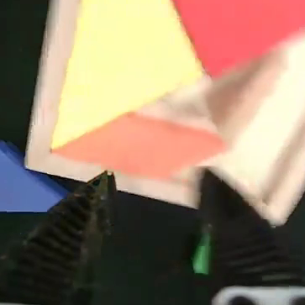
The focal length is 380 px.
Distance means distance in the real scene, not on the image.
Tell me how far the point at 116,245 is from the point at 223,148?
0.084 metres

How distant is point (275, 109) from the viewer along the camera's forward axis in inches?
6.52

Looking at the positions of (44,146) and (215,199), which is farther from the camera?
(44,146)

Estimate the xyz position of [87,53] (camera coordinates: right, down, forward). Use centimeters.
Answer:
(-2.5, -3.8, 14.5)

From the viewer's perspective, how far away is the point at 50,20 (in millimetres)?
150

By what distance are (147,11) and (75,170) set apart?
3.01 inches

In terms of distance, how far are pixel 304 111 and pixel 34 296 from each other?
13.3cm

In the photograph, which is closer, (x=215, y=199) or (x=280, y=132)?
(x=215, y=199)

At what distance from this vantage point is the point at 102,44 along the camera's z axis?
14.3cm

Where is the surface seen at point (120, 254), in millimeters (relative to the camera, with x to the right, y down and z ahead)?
(-18, 57, 216)

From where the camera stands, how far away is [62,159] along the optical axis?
16.9 cm

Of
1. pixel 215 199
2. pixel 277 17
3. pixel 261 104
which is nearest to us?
pixel 215 199

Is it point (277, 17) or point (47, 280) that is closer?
point (47, 280)

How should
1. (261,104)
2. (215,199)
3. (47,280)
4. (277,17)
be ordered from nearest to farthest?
1. (47,280)
2. (215,199)
3. (277,17)
4. (261,104)

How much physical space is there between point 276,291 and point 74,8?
112 mm

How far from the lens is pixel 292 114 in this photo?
16.7 cm

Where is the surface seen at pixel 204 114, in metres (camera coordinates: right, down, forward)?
(0.023, -0.016, 0.165)

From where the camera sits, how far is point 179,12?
13.6cm

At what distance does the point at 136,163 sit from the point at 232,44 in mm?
67

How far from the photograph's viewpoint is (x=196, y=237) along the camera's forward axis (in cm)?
21.4

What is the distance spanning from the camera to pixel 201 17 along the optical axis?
137 mm

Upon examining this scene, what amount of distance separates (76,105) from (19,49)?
3.3 cm

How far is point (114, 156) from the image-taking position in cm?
17.1
